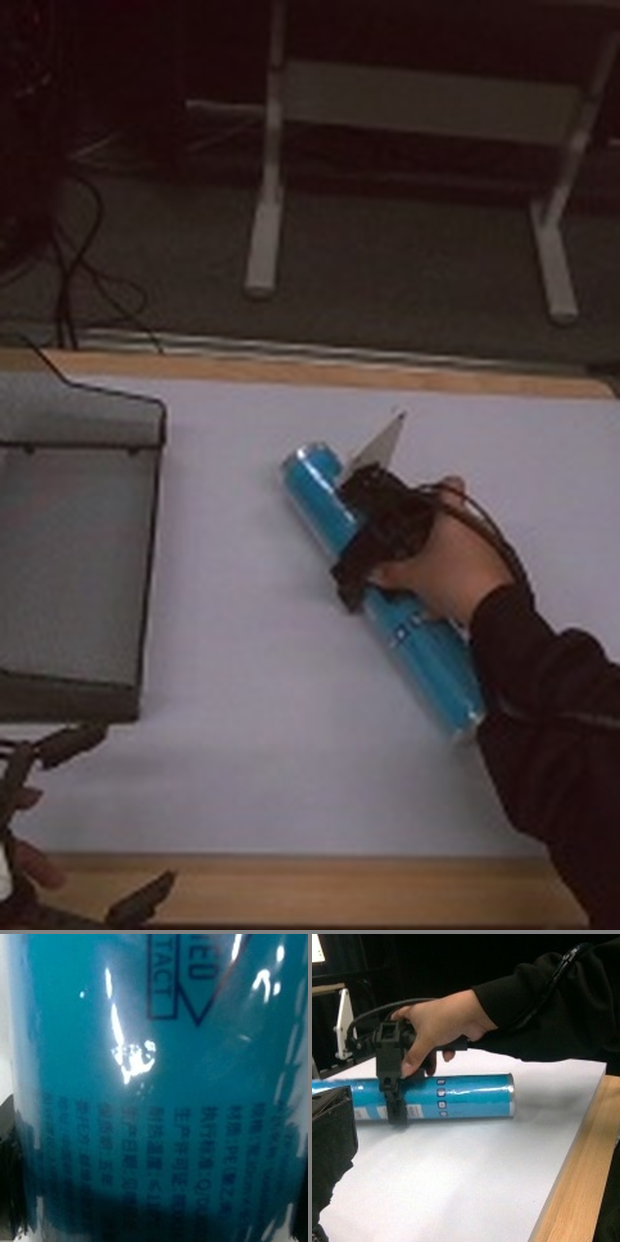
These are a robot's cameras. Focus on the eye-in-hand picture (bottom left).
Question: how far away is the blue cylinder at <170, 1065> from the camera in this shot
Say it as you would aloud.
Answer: Five centimetres

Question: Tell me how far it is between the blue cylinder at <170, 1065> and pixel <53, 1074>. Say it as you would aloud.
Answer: Two centimetres

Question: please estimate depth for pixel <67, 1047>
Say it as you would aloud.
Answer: Five centimetres

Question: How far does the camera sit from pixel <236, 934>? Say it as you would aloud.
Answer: Five centimetres

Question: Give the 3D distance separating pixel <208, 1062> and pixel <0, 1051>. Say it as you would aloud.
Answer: Eight centimetres

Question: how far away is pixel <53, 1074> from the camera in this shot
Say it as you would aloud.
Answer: Five centimetres

